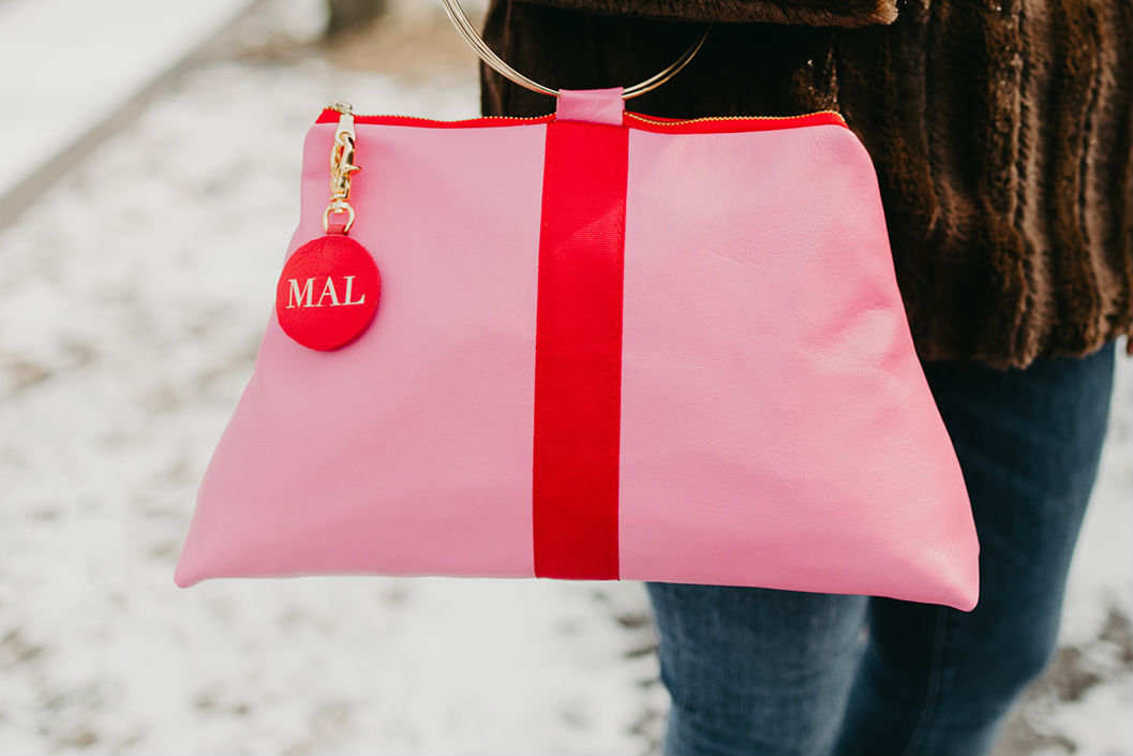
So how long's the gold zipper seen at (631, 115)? about 23.1 cm
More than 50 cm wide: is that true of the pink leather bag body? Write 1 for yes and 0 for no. 0
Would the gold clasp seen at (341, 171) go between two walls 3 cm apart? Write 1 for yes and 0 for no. 1
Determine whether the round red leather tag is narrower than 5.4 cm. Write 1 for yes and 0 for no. 1
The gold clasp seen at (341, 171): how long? about 5.7 cm
